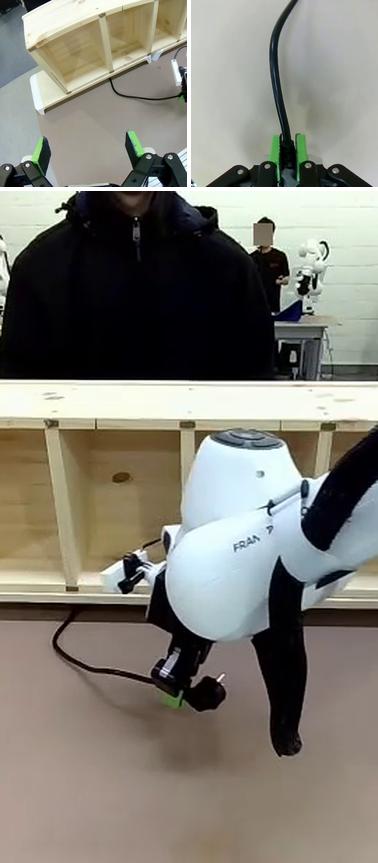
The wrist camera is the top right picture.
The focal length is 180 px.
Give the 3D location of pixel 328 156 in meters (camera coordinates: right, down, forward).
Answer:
(0.056, 0.080, 0.206)

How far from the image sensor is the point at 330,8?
0.603 feet

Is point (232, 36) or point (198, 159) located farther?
point (198, 159)

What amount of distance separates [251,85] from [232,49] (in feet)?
0.163

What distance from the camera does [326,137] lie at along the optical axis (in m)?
0.204

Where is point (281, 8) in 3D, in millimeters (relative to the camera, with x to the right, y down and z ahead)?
(-4, -99, 188)

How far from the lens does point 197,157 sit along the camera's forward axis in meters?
0.220

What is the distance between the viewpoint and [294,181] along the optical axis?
0.125m

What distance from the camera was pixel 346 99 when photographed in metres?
0.196

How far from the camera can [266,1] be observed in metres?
0.188

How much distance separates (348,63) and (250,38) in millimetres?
117

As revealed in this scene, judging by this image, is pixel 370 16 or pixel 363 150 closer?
pixel 370 16

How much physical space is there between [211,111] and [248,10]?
0.133 m

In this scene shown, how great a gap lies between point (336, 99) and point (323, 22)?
0.299 ft

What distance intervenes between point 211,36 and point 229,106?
0.091 meters

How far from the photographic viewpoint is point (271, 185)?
8.3cm

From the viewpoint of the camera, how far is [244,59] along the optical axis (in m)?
0.199

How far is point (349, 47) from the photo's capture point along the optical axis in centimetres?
18.8

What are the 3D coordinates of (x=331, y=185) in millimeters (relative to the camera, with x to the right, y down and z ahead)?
(28, 54, 91)

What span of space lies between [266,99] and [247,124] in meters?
0.040

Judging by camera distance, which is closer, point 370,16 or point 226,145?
point 370,16
